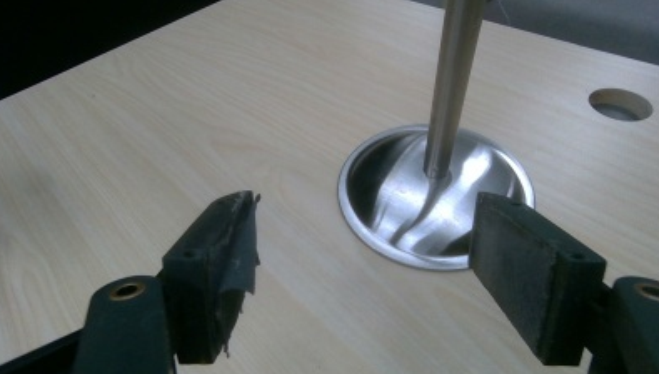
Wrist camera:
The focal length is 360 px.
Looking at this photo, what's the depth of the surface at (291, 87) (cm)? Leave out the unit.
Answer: 39
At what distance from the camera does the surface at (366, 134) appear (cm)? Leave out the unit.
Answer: 33
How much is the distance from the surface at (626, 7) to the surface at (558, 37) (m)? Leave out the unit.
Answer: 0.45
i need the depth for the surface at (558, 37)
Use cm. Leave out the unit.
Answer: 163
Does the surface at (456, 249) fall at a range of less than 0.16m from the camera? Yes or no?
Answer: No.
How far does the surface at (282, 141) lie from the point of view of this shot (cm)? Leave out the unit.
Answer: 33
